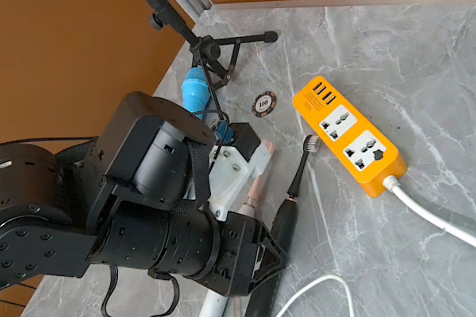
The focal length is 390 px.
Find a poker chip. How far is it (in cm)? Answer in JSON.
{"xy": [264, 104], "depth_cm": 55.8}
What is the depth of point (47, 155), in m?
0.281
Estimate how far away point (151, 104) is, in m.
0.264
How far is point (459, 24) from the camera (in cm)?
43.5
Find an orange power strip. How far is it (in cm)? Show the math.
Pixel: (364, 149)
Endpoints: (331, 150), (368, 119)
Size in pixels = √((368 − 331)² + (150 − 119)²) = 48 px
Actual size ≈ 4.9 cm
Depth = focal length × actual size / size in pixels = 390 × 4.9 / 48 = 39.8 cm
